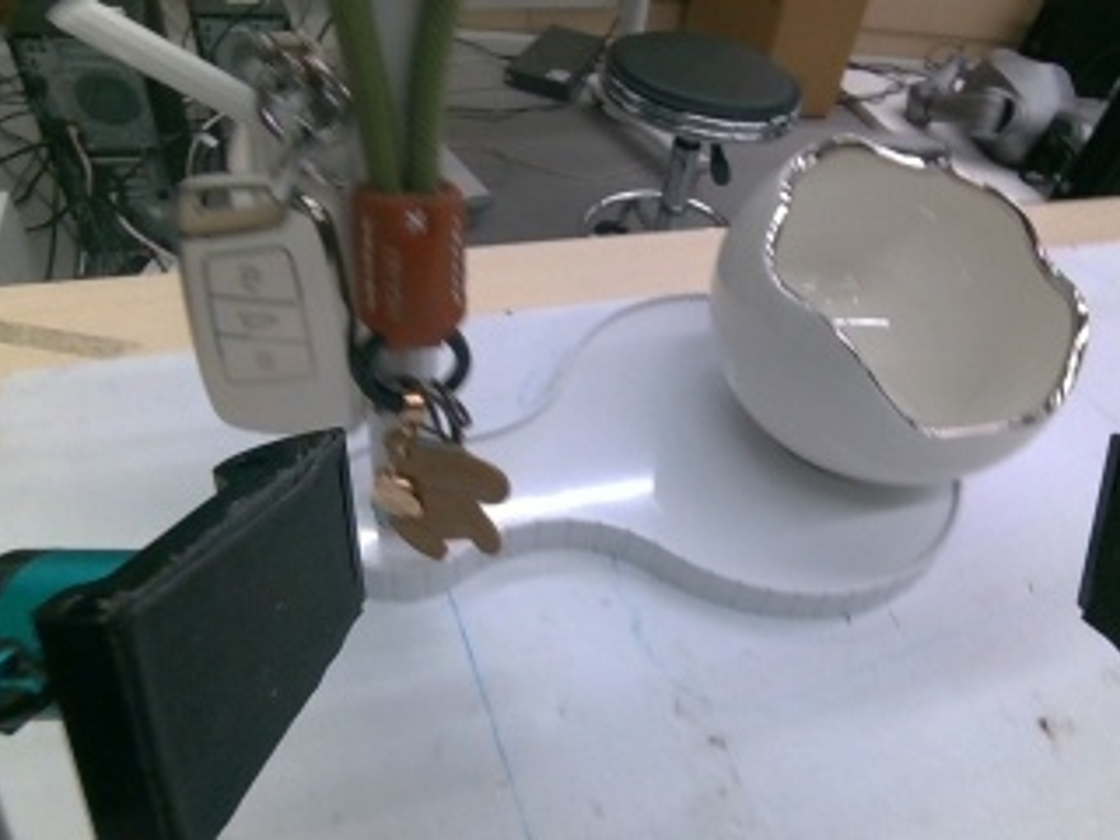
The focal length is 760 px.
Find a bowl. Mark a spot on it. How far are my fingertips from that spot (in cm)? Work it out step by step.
Where the fingertips would meet: pixel (709, 470), depth ~ 11.4 cm
Bowl: pixel (897, 316), depth ~ 32.2 cm
Forward = object depth - fingertip depth = 32.2 - 11.4 = 20.8 cm
Right of the fingertips ~ 9.8 cm
Down from the fingertips ~ -5.1 cm
Total distance = sqrt(forward**2 + right**2 + down**2) = sqrt(20.8**2 + 9.8**2 + (-5.1)**2) = 23.6 cm
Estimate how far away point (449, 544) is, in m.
0.24
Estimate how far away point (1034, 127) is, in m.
2.12
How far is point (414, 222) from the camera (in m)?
0.15
